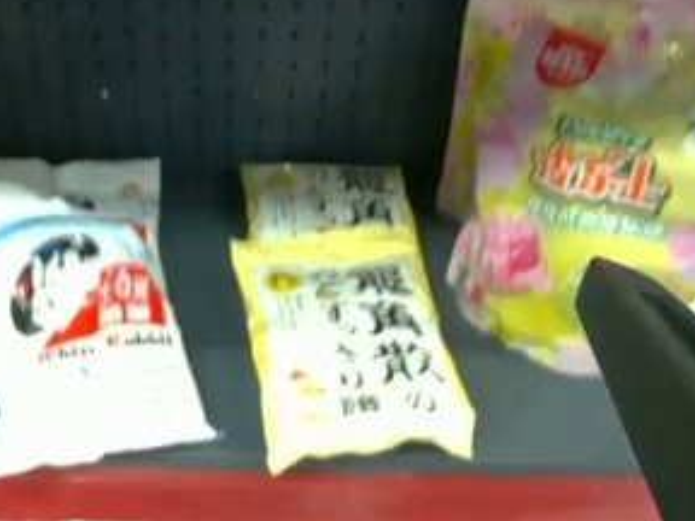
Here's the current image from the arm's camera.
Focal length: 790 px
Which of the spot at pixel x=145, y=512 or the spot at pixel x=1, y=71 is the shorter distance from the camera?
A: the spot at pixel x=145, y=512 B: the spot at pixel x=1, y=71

A

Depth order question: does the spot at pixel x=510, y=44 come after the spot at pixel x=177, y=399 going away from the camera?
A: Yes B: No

A

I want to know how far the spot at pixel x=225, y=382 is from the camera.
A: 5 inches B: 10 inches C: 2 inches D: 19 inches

D

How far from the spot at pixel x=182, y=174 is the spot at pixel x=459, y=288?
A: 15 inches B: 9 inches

B

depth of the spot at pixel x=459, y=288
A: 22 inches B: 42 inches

A

